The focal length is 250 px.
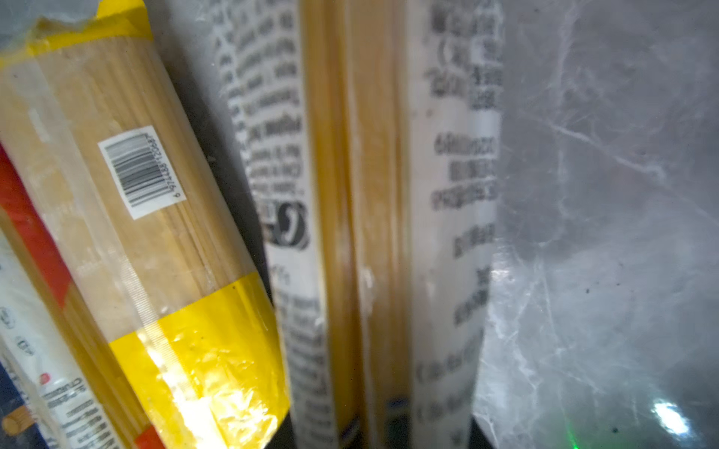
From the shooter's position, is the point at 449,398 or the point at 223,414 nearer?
the point at 449,398

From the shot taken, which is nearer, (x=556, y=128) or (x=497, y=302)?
(x=556, y=128)

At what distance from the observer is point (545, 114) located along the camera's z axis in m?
0.13

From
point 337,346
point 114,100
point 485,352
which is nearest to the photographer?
point 337,346

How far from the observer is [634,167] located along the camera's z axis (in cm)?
12.8

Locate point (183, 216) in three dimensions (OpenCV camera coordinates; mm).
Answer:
(-96, -1, 130)

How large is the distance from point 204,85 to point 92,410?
17.8 cm

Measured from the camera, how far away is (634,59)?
0.12m

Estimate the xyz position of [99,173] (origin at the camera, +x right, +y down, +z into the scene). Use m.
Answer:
(-0.133, -0.021, 0.123)

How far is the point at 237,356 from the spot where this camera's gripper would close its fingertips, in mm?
82

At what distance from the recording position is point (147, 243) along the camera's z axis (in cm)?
12.6

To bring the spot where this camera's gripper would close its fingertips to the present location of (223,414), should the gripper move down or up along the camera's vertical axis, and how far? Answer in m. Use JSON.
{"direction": "down", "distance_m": 0.045}

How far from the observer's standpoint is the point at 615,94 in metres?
0.12

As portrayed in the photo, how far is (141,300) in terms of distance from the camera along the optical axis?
0.13 m

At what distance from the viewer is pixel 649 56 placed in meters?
0.12

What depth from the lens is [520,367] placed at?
15.6cm

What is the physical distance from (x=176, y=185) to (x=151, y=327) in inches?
2.68

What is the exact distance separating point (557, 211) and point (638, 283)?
0.06m

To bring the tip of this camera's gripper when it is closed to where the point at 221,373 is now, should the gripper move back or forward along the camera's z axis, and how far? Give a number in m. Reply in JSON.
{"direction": "forward", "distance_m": 0.036}

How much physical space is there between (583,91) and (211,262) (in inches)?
8.17

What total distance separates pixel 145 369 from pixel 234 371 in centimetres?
4.4

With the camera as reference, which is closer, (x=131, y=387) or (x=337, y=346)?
(x=337, y=346)

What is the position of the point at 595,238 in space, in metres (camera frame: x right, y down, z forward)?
(0.123, 0.010, 0.137)

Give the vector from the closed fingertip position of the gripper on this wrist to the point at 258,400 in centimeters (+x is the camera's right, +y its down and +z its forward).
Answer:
(-6.0, 4.1, 4.0)

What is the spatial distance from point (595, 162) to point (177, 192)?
0.713ft

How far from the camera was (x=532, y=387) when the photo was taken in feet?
0.52

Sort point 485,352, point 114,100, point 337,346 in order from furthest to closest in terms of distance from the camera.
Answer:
point 485,352 > point 114,100 > point 337,346
